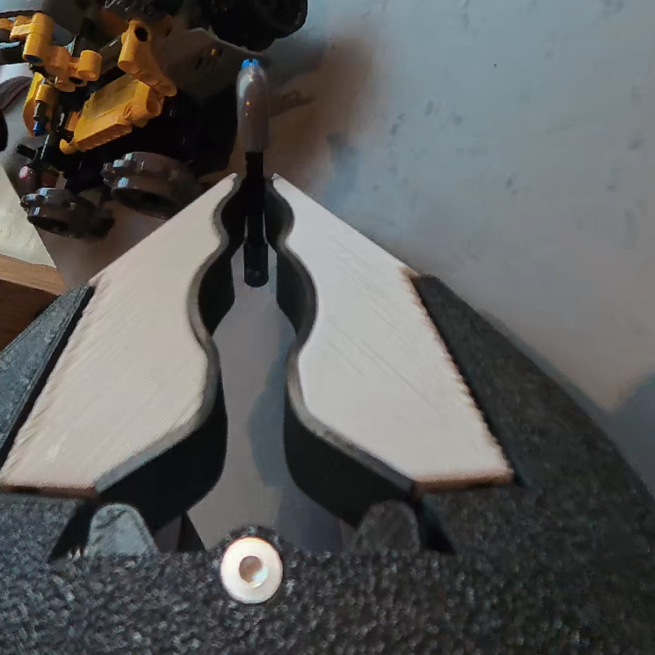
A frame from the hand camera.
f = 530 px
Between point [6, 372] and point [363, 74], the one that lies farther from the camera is point [363, 74].
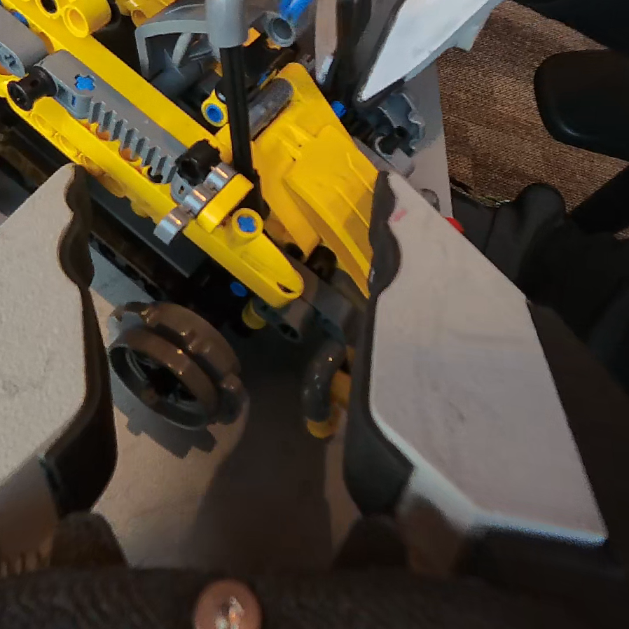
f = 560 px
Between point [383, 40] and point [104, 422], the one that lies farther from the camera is point [383, 40].
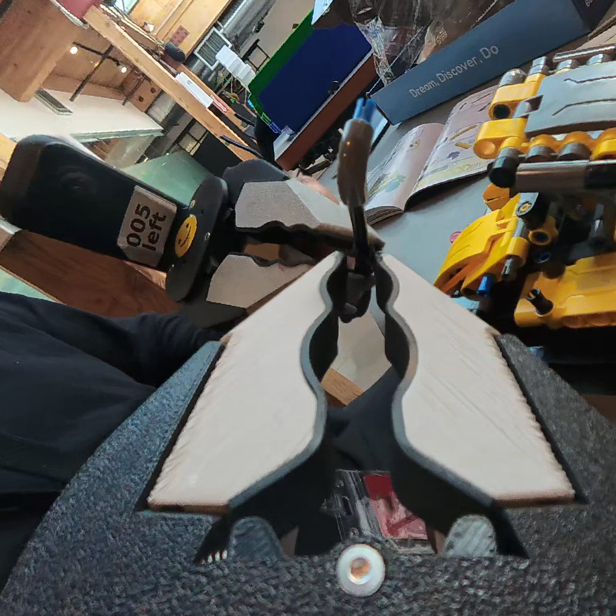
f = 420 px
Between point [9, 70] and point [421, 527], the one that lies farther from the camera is point [9, 70].
